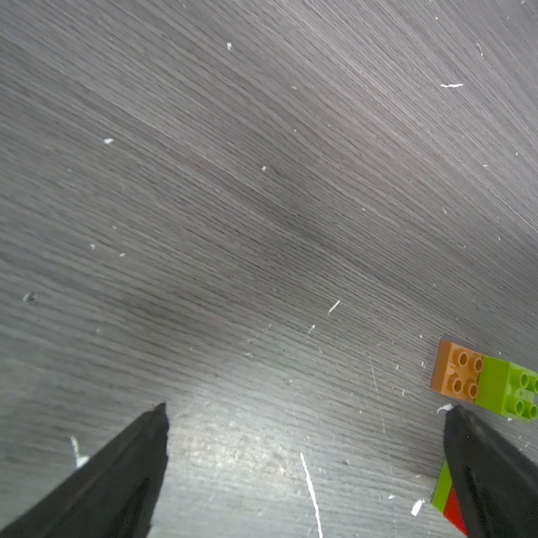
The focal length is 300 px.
Seen from the wrist camera, if a straight sideways move brings the gripper against the tan square, which side of the tan square, left or right, stays untouched?
Answer:
right
As the camera sees it, are both 'the gripper isn't left of the tan square' and 'the tan square isn't right of the gripper' true?
Answer:
no
